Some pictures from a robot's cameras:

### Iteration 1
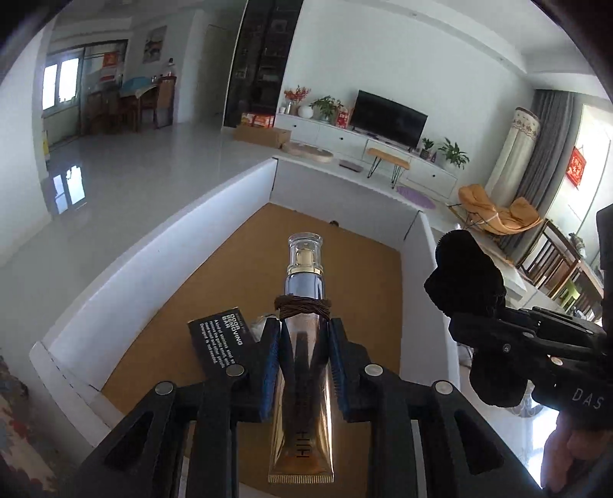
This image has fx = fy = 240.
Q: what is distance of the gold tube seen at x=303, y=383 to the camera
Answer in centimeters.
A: 10

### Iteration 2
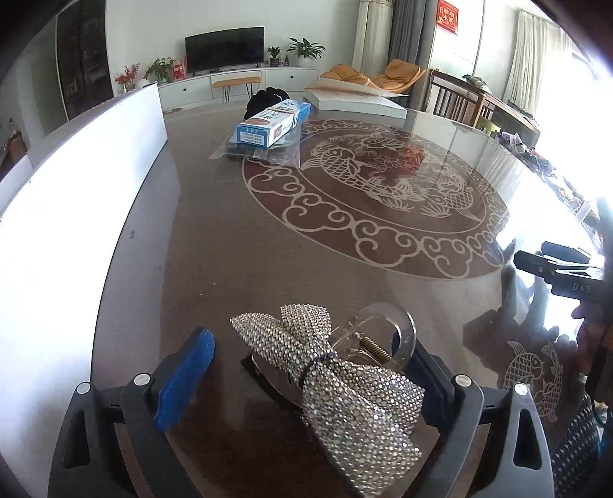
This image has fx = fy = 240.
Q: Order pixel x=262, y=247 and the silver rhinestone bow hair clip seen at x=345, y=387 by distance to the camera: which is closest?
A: silver rhinestone bow hair clip seen at x=345, y=387
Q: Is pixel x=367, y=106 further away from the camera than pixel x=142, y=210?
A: Yes.
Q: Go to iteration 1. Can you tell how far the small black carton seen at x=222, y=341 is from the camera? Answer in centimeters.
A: 20
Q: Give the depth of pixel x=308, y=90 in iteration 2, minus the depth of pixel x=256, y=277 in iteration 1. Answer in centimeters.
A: 9
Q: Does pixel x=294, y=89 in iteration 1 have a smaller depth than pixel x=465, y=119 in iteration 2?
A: No.
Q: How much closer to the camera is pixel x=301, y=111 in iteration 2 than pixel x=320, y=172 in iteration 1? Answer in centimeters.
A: 13
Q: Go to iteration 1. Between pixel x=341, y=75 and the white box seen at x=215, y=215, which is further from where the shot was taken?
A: pixel x=341, y=75
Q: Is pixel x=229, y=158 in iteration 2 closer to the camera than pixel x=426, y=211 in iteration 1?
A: Yes.
